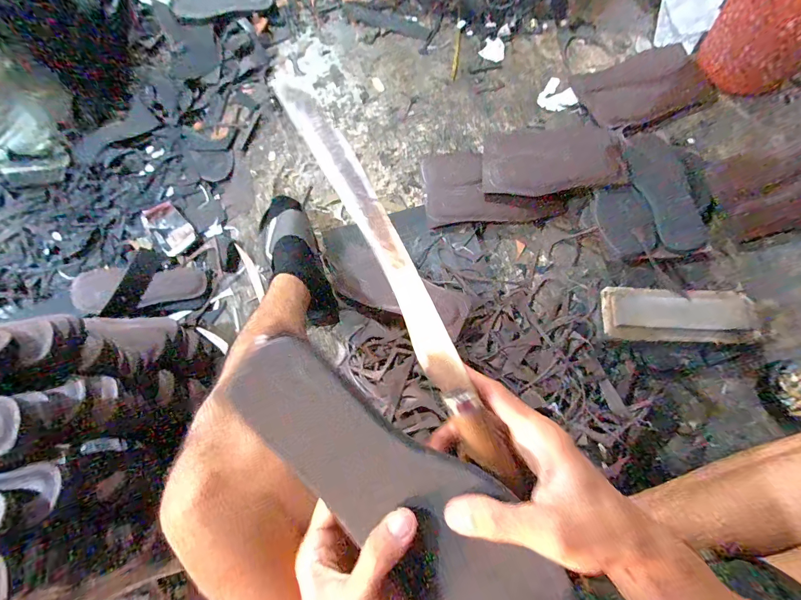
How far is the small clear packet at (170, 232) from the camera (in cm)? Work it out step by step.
Edge pixels: (152, 207), (185, 252)
Actual span parallel to the image plane ≈ 12.0 cm
Apparent span = √((185 − 152)² + (252 − 207)²) = 56 px
Focal length ≈ 350 px
Distance = focal length × actual span ÷ apparent span = 350 × 12.0 ÷ 56 = 75.0 cm
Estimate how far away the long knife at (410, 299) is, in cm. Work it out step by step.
Edge pixels: (292, 83), (508, 486)
Actual span parallel to the image plane ≈ 28.3 cm
Apparent span = √((508 − 292)² + (486 − 83)²) = 457 px
Distance = focal length × actual span ÷ apparent span = 350 × 28.3 ÷ 457 = 21.7 cm
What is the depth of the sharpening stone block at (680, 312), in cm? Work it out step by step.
Edge pixels: (601, 314), (759, 319)
Actual span parallel to the image plane ≈ 25.5 cm
Apparent span = √((759 − 601)² + (319 − 314)²) = 158 px
Distance = focal length × actual span ÷ apparent span = 350 × 25.5 ÷ 158 = 56.5 cm
